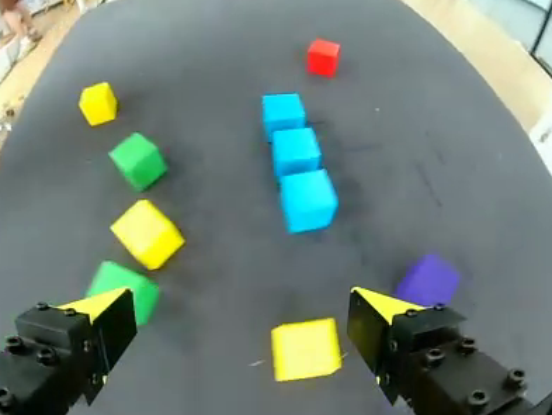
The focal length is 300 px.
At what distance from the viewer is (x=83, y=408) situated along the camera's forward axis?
0.138m

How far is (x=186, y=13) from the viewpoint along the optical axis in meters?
0.399

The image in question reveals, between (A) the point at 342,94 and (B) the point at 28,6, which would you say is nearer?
(A) the point at 342,94

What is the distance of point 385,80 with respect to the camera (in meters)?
0.307

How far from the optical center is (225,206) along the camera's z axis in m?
0.223

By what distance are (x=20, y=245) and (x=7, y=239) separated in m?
0.023

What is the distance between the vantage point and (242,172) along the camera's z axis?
23.8 cm

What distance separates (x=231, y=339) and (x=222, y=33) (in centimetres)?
37.6

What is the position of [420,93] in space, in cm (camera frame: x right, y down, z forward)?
(17.1, -12.9, 29.9)

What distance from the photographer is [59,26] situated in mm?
2101

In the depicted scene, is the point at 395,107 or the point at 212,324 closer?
the point at 212,324

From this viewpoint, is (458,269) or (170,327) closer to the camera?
(170,327)

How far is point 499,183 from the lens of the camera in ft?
0.781

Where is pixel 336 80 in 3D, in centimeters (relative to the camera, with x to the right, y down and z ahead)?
(6.9, -13.8, 30.2)

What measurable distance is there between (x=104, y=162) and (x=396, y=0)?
0.595 metres

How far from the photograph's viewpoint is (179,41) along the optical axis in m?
0.348

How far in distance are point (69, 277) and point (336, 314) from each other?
20.0 centimetres
